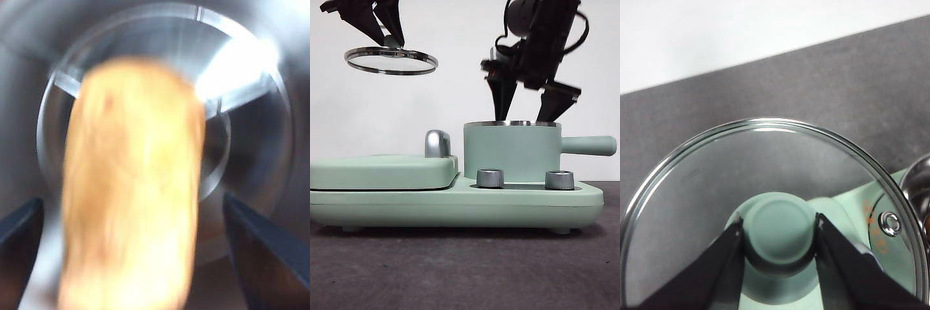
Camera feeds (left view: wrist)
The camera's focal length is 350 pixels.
Operator: Needed: the hand-frame displacement taking the fingertips to the potato @ [134, 188]. Use a full sentence.
Robot: For the jaws to reach the potato @ [134, 188], they need to travel 0.0 cm to the left, 1.6 cm up and 1.3 cm back.
